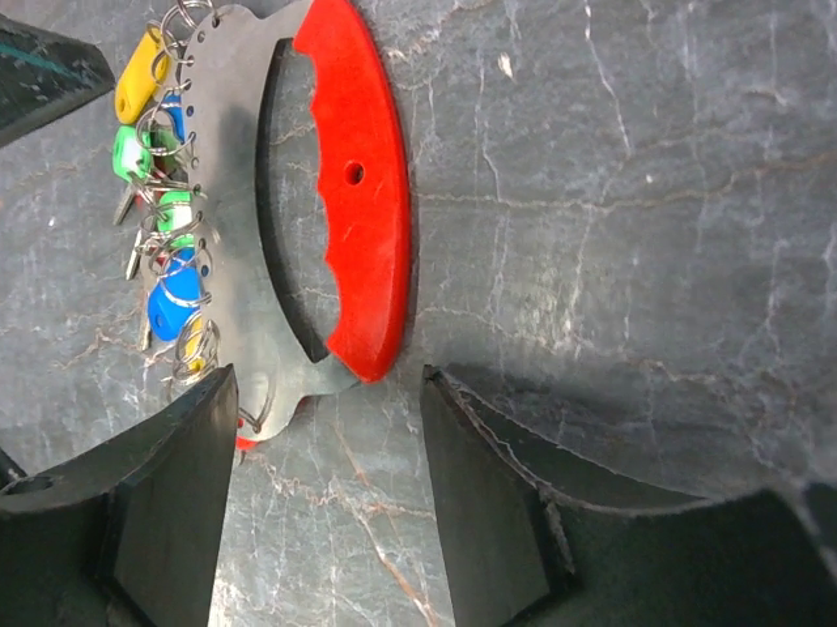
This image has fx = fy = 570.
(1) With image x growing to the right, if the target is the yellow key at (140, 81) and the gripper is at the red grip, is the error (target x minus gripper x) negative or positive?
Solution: negative
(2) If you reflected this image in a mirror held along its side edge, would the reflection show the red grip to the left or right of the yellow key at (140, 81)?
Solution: left
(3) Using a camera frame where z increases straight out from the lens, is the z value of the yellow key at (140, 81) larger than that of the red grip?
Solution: yes
